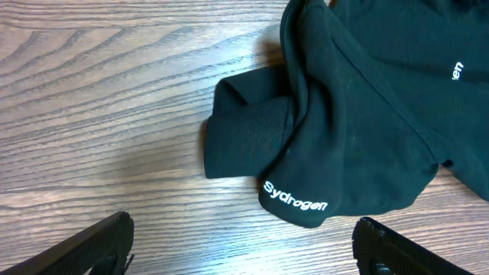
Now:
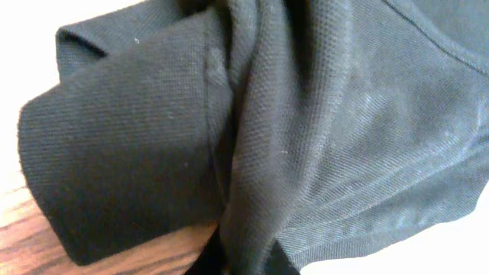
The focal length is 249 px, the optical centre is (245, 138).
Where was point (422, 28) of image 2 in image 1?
[397, 108]
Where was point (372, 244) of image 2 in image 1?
[344, 211]
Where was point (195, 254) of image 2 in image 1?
[254, 189]
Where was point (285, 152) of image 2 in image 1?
[306, 154]
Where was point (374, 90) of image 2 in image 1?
[359, 135]
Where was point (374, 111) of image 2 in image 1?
[356, 144]
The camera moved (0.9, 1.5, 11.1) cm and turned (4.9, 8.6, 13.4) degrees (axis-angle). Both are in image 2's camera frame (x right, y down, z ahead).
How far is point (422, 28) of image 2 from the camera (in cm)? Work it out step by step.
Same point in image 1: (397, 108)
Lens distortion: small
Without the rotation = (397, 108) rotated by (-4.9, -8.6, -13.4) degrees = (341, 103)
Shift in x = 341 - 422 = -81 px
Pixels from centre = 341 - 245 = 96 px
Depth = (focal length · move right - pixels from centre · move ahead) / shift = (249 · 0.9 - 96 · 11.1) / (-81) = (224.1 - 1065.6) / (-81) = -841.5 / (-81) = 10.4 cm
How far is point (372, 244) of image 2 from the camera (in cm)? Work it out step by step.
Same point in image 1: (344, 211)
Lens distortion: small
Without the rotation = (344, 211) rotated by (-4.9, -8.6, -13.4) degrees = (321, 210)
Shift in x = 321 - 372 = -51 px
Pixels from centre = 321 - 245 = 76 px
Depth = (focal length · move right - pixels from centre · move ahead) / shift = (249 · 0.9 - 76 · 11.1) / (-51) = (224.1 - 843.6) / (-51) = -619.5 / (-51) = 12.1 cm
